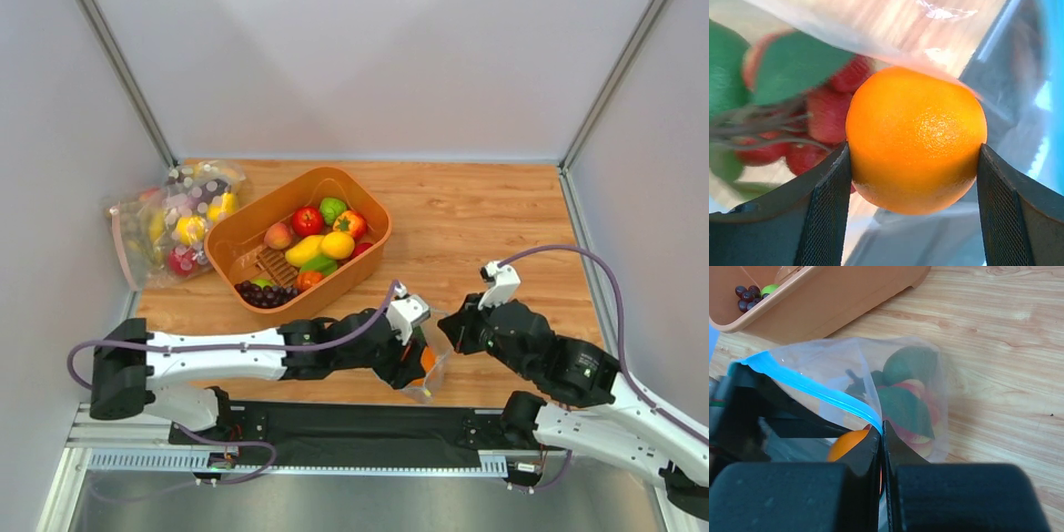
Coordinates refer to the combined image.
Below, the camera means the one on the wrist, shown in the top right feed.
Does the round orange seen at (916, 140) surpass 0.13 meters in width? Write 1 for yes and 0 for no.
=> 0
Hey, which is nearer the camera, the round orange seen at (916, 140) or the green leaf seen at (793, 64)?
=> The round orange
